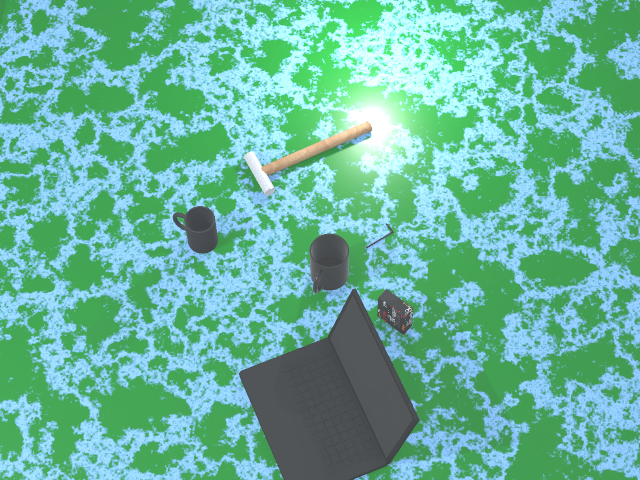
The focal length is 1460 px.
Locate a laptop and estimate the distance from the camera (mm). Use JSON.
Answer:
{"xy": [332, 402], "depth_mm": 3045}

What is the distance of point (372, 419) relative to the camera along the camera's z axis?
300.0cm

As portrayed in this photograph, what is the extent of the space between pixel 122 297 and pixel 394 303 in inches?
23.60

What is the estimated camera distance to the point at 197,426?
3.04 m

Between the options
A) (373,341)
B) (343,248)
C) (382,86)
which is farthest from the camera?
(382,86)

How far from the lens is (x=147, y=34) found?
3530 millimetres

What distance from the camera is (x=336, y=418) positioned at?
9.934 feet

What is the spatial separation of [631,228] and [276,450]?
94.7 cm

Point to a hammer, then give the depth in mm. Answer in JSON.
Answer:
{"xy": [300, 155], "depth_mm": 3329}

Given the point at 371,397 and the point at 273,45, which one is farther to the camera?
the point at 273,45

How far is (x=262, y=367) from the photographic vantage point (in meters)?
3.09

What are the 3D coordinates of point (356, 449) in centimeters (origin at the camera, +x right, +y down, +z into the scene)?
(7.5, 43.1, 299.5)

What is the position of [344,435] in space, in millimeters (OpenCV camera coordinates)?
(51, 404, 3010)

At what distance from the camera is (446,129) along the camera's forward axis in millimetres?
3389

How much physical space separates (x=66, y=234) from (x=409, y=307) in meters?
0.80

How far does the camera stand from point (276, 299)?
3.18m

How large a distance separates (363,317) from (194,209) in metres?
0.49

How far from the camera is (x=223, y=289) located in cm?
319.1

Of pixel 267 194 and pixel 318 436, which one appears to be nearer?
pixel 318 436
